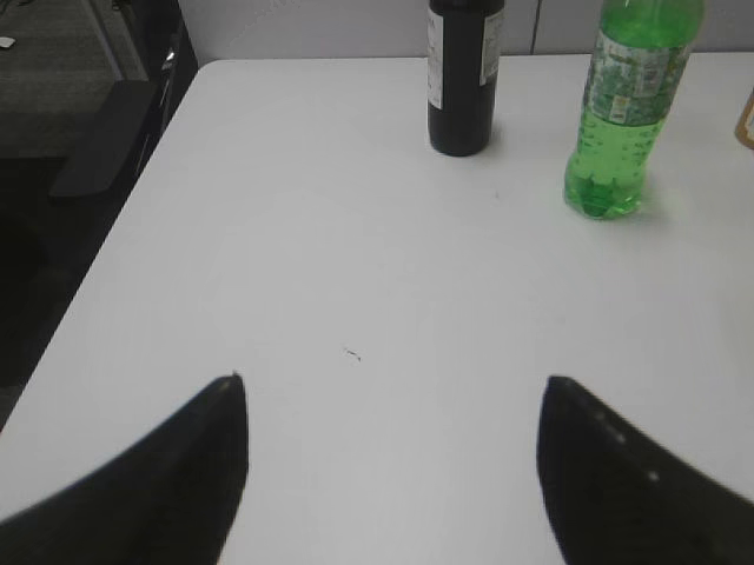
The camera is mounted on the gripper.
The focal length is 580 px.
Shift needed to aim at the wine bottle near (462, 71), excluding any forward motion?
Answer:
6.1 cm right, then 5.6 cm up.
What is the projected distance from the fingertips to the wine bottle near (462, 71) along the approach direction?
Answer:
Approx. 38.9 cm.
